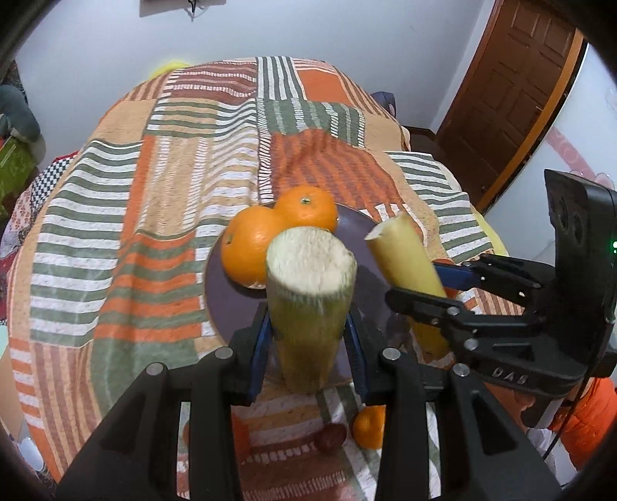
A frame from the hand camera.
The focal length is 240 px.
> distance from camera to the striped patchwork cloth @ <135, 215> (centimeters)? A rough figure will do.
22
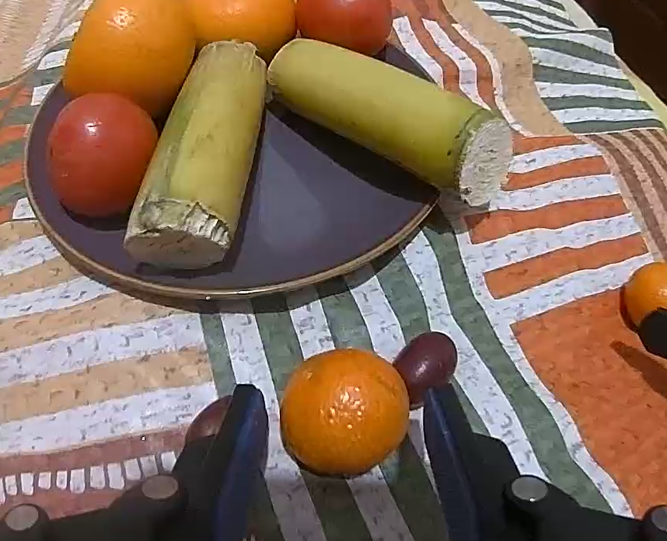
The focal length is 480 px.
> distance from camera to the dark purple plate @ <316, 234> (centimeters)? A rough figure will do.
17
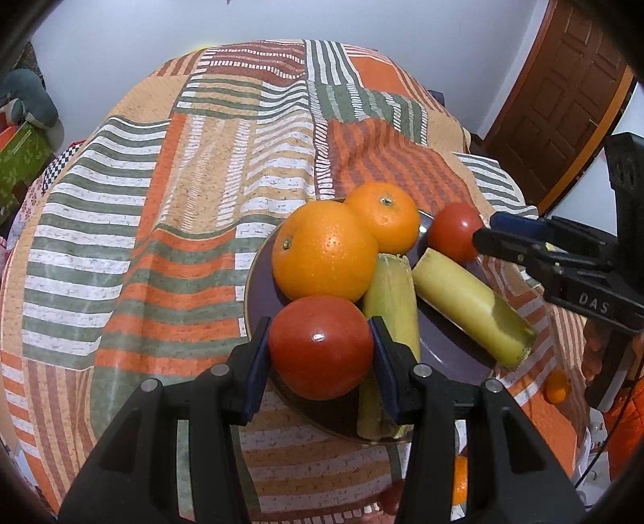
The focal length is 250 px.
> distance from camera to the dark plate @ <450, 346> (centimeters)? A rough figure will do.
15
